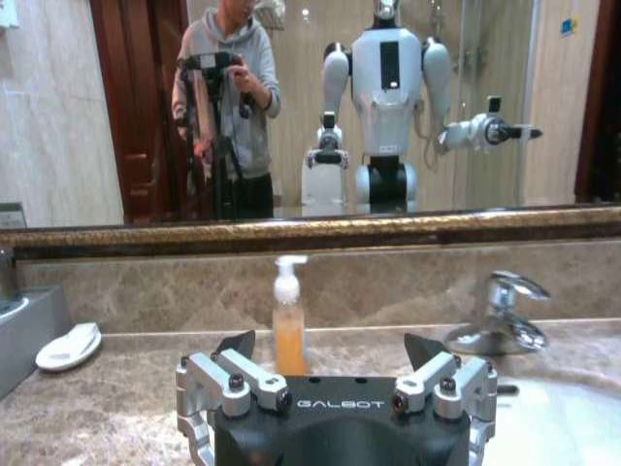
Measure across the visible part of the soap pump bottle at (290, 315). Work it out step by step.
True size ≈ 4.2 cm
Edges: (273, 315), (303, 315)
Size in pixels = 303 - 273 = 30 px
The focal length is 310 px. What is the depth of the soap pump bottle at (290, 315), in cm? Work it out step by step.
Depth = focal length * true size / size in pixels = 310 * 4.2 / 30 = 43.4 cm
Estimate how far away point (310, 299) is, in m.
0.520
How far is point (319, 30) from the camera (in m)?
2.322
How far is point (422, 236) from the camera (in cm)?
49.3
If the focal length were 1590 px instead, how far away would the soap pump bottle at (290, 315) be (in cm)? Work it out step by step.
Depth = focal length * true size / size in pixels = 1590 * 4.2 / 30 = 222.6 cm
